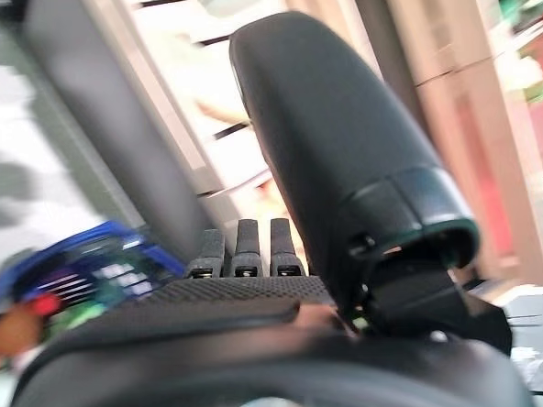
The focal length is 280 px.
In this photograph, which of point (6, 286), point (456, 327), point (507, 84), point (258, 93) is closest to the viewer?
point (456, 327)

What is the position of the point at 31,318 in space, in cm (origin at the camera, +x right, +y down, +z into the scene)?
(-36.8, 17.7, 43.0)

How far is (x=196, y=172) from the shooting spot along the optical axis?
1.299ft

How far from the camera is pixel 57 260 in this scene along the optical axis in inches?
12.83

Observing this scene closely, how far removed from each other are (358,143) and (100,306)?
0.58 meters

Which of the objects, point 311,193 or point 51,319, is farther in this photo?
point 51,319

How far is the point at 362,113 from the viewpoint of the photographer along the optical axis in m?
0.06

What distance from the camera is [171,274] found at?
426 mm

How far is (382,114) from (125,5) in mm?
376

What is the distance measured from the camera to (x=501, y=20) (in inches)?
16.17

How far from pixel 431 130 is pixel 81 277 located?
661 mm

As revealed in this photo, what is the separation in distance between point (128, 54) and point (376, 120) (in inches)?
15.47

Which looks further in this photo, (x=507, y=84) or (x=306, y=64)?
(x=507, y=84)

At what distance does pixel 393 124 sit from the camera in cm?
6.3

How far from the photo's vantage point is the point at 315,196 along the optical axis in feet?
0.20

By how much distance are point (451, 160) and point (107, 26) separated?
59.1 centimetres

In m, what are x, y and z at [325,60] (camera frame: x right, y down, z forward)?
(0.014, -0.038, 0.073)

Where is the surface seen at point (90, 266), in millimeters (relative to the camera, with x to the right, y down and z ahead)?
(-276, 96, 429)

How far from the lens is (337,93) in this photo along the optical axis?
67mm

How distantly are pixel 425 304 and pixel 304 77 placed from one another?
0.06 metres

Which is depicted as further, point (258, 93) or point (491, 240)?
point (491, 240)

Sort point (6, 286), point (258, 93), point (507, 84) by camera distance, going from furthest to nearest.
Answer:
point (507, 84)
point (6, 286)
point (258, 93)

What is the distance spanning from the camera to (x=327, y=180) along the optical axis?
60 millimetres
